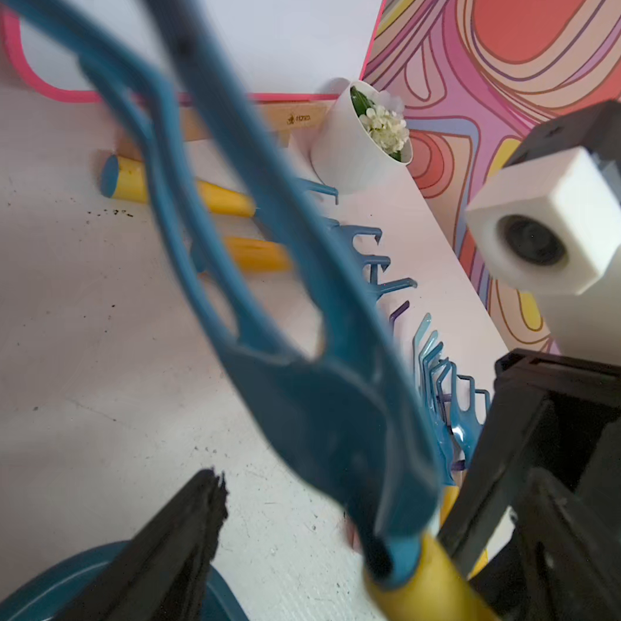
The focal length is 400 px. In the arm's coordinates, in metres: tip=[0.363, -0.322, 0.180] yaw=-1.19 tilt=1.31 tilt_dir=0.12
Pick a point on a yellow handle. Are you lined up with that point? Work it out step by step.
Yellow handle: pixel (435, 602)
Where the gripper would land if lowered straight down: (121, 566)
Gap right in the picture ≈ 0.012 m
Gap up in the picture ≈ -0.020 m
Picture right, in the arm's axes = (cos(yaw), sin(yaw)) = (cos(-1.19), sin(-1.19)) = (0.372, -0.928)
Picture up, in the arm's axes = (-sin(yaw), cos(yaw)) = (0.928, 0.372)
Move = gap right * picture right + gap up * picture up = 0.012 * (0.372, -0.928) + (-0.020) * (0.928, 0.372) = (-0.014, -0.019) m
Target = tip + move = (0.363, -0.322) + (-0.014, -0.019) = (0.349, -0.341) m
Length of the move = sqrt((-0.014)^2 + (-0.019)^2) = 0.024 m
Lined up (within 0.02 m)? 0.024 >= 0.02, so no
